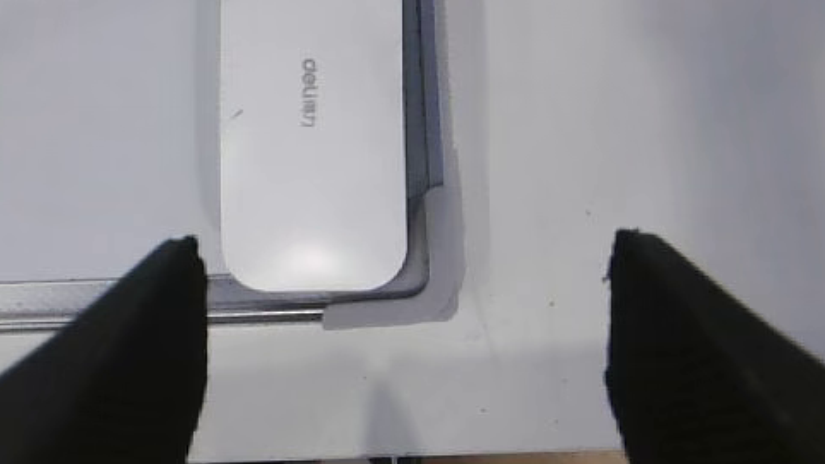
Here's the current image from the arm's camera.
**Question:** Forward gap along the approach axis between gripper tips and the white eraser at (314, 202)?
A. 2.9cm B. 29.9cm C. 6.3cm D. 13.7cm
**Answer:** D. 13.7cm

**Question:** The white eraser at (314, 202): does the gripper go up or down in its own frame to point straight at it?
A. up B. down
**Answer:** B. down

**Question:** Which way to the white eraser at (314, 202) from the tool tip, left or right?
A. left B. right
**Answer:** A. left

